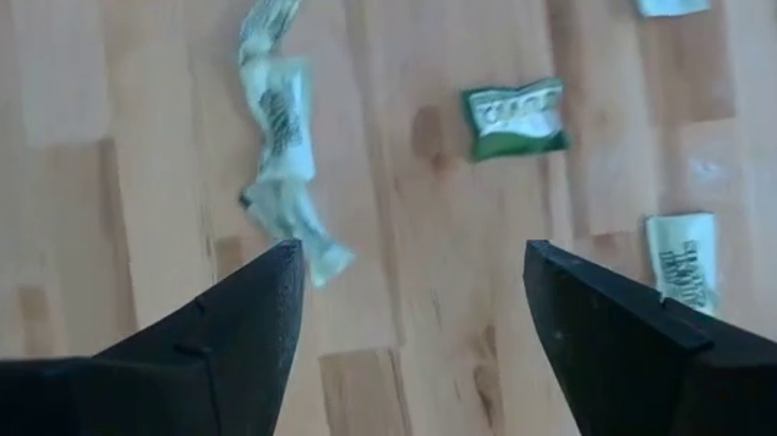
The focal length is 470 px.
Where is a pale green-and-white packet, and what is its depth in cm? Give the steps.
Location: (680, 234)
Edge pixels: (652, 264), (717, 264)
Span in the image = 717 − 652 = 65 px
Actual span ≈ 3.2 cm
Depth = focal length × actual span / span in the image = 470 × 3.2 / 65 = 23.1 cm
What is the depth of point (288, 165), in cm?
21.9
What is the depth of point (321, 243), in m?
0.226
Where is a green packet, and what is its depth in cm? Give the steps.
Location: (510, 113)
Edge pixels: (471, 126), (559, 113)
Span in the image = √((559 − 471)² + (126 − 113)²) = 89 px
Actual span ≈ 4.5 cm
Depth = focal length × actual span / span in the image = 470 × 4.5 / 89 = 23.8 cm
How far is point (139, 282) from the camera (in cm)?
23.1
